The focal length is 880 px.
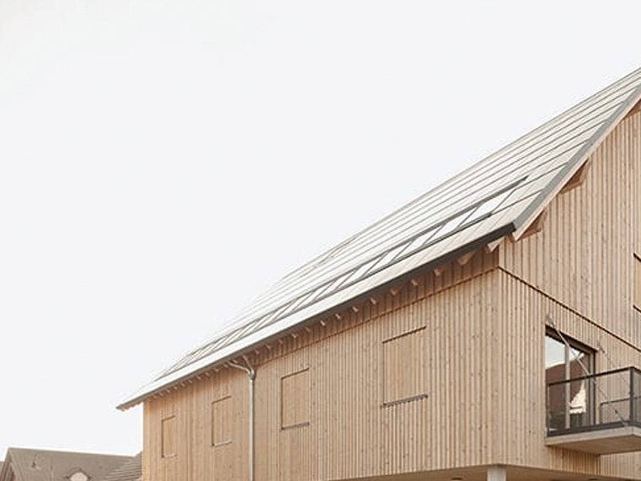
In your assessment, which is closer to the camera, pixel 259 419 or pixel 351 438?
pixel 351 438

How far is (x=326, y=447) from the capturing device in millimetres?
18040

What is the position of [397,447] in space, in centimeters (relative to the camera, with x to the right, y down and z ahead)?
(140, 381, 1592)

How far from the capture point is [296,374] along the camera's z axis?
1969 cm

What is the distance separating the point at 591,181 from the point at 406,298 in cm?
503

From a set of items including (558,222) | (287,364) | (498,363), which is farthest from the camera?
(287,364)

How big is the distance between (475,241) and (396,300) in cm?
313

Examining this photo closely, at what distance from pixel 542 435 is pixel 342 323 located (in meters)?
4.93

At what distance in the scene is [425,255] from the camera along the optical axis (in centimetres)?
1550

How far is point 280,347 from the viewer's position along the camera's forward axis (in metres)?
20.5

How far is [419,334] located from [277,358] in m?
5.60

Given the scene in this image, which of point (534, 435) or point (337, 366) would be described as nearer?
point (534, 435)

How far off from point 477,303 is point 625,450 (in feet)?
15.8

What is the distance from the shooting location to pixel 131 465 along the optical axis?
40.4 m

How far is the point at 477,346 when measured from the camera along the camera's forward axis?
14.4 m

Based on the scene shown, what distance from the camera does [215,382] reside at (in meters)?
23.8

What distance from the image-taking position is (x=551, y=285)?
16.0 meters

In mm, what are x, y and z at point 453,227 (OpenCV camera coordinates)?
(2557, -261, 16731)

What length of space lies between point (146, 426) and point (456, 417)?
51.9 ft

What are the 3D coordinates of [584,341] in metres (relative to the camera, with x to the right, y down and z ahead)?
(5.21, 2.00, 16.90)

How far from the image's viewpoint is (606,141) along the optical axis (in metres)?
18.8

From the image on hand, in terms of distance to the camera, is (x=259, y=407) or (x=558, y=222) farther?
(x=259, y=407)

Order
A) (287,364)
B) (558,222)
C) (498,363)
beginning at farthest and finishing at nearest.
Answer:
(287,364) > (558,222) > (498,363)
